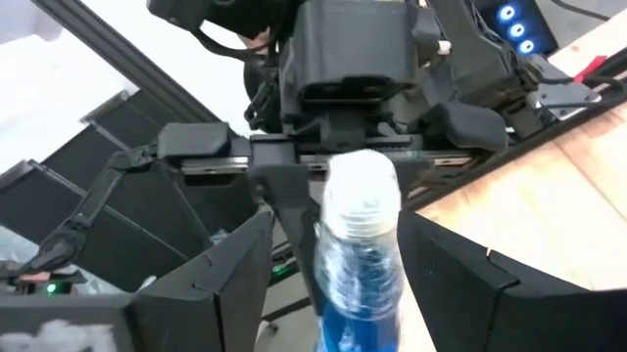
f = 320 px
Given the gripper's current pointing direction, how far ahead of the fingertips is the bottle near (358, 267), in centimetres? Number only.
1.4
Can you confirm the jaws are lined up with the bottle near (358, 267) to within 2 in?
yes
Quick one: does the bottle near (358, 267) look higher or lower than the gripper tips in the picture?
lower
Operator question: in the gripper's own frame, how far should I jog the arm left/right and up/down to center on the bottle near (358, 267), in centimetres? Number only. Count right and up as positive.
(0.8, -2.7)
